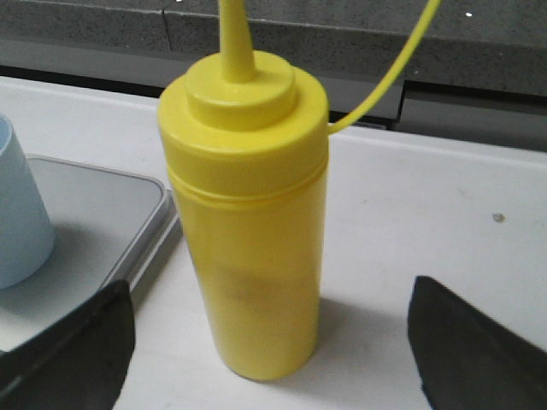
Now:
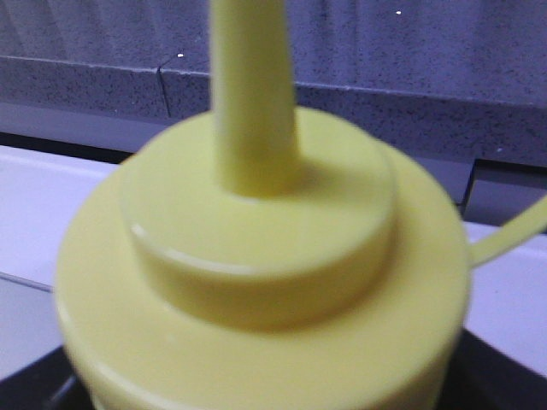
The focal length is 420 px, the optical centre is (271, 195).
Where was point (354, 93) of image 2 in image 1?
[313, 29]
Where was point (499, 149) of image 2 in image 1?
[416, 72]
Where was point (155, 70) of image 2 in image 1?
[160, 12]
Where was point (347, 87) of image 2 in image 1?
[307, 25]
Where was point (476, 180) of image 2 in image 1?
[406, 99]
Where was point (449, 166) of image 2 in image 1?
hidden
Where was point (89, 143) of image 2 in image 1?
[102, 76]
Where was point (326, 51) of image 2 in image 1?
out of view
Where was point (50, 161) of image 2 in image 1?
[71, 91]
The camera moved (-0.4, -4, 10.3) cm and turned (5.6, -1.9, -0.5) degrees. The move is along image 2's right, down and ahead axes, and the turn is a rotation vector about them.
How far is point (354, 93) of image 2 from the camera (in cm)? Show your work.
Match in image 1: (313, 29)
Lens distortion: small
Without the rotation = (313, 29) rotated by (-5.6, 1.9, 0.5) degrees = (327, 75)
Shift in x = 327 - 354 = -27 px
Pixels from centre = 327 - 271 = 56 px
Depth = (focal length × move right - pixels from centre × move ahead) / shift = (420 × (-0.4) - 56 × 10.3) / (-27) = (-168 - 576.8) / (-27) = -744.8 / (-27) = 27.6 cm
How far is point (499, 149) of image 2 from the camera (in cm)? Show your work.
Match in image 1: (416, 72)
Lens distortion: small
Without the rotation = (416, 72) rotated by (-5.6, 1.9, 0.5) degrees = (429, 116)
Shift in x = 429 - 499 = -70 px
Pixels from centre = 429 - 271 = 158 px
Depth = (focal length × move right - pixels from centre × move ahead) / shift = (420 × (-0.4) - 158 × 10.3) / (-70) = (-168 - 1627.4) / (-70) = -1795.4 / (-70) = 25.6 cm
